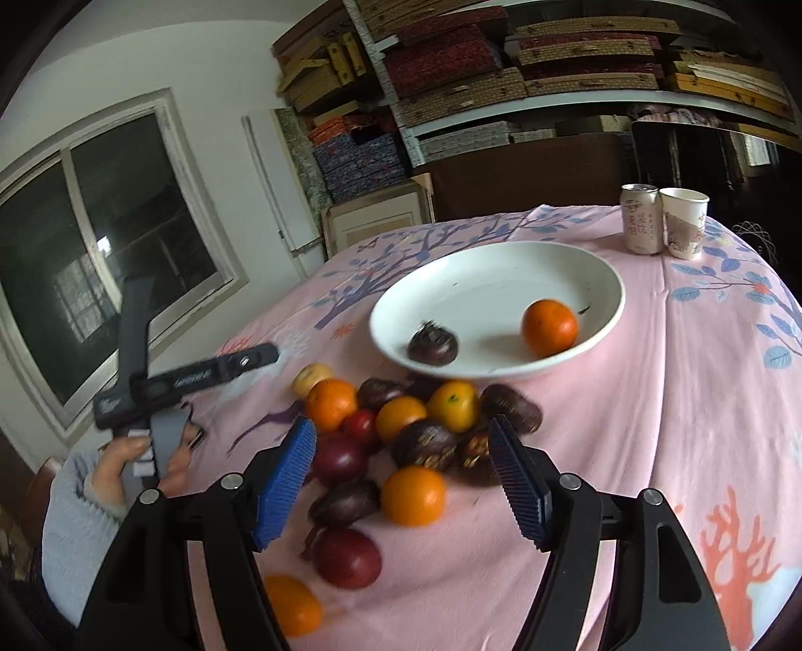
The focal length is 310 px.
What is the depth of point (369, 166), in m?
1.381
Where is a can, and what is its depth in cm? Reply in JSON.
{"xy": [641, 207], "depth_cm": 27.5}
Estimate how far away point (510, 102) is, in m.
0.845
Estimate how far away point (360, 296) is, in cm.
47.9
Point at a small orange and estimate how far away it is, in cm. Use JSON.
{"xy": [550, 326], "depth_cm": 21.0}
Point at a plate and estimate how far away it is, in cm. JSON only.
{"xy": [477, 292], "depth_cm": 35.5}
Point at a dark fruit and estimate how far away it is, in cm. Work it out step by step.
Location: (424, 443)
Edges: (393, 441), (455, 446)
Size in the image = √((455 - 393)² + (446 - 441)²) = 62 px
Physical size ≈ 3.7 cm
Distance from the camera = focal length · physical size / size in the image = 310 · 3.7 / 62 = 18.5 cm
